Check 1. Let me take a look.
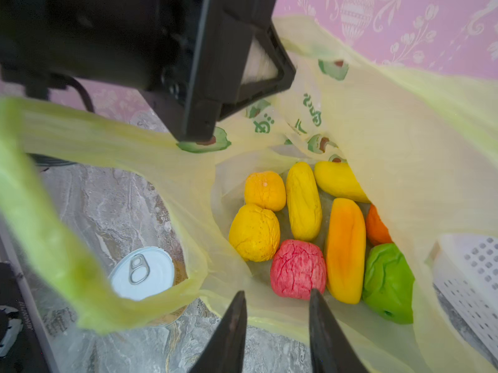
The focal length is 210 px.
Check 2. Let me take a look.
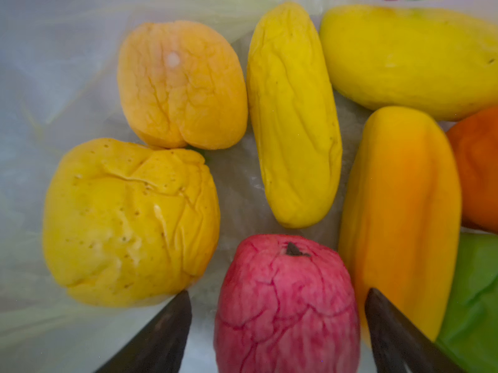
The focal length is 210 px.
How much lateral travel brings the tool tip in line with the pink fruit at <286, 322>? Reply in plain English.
Should be 4 mm to the right.
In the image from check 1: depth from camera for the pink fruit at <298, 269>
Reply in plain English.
Approximately 229 mm.
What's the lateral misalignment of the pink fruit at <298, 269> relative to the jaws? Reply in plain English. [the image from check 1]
About 26 mm to the right, I think.
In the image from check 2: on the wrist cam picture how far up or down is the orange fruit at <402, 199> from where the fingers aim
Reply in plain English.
Offset is 35 mm up.
